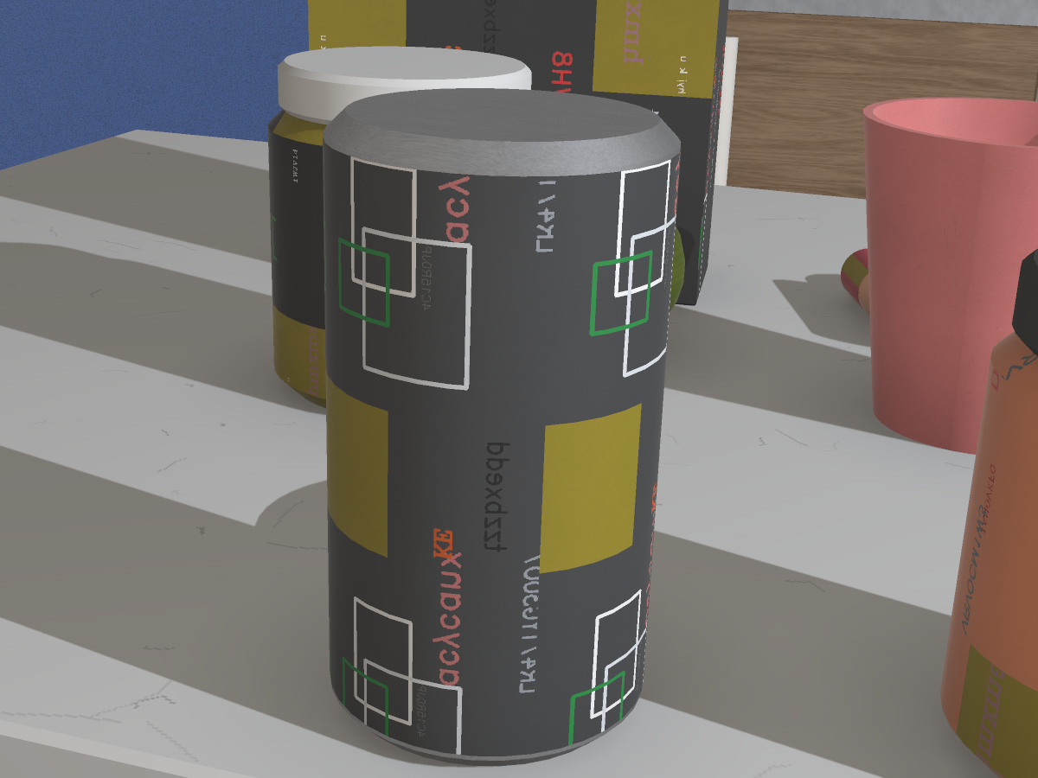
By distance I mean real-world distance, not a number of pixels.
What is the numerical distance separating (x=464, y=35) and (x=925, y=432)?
23.8cm

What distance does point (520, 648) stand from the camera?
0.273 metres

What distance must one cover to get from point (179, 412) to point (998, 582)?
270 mm

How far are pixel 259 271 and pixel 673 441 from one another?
0.235m

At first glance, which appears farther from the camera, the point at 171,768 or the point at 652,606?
the point at 652,606

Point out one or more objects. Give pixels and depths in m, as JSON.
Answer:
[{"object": "can", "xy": [494, 413], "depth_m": 0.256}]

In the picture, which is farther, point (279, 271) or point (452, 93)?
point (279, 271)

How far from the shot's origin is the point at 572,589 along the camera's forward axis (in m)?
0.272

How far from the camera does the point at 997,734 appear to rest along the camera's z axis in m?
0.278

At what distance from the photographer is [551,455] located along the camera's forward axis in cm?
26.1

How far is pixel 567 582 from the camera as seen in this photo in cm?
27.1

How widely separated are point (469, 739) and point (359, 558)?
0.040 metres

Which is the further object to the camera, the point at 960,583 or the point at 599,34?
the point at 599,34

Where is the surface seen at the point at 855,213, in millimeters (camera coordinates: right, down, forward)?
(171, -90, 749)

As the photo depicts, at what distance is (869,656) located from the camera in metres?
0.330

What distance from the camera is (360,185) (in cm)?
25.3

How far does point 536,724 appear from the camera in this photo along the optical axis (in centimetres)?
28.0

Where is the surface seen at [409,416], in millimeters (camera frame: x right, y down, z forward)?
(-19, 5, 260)
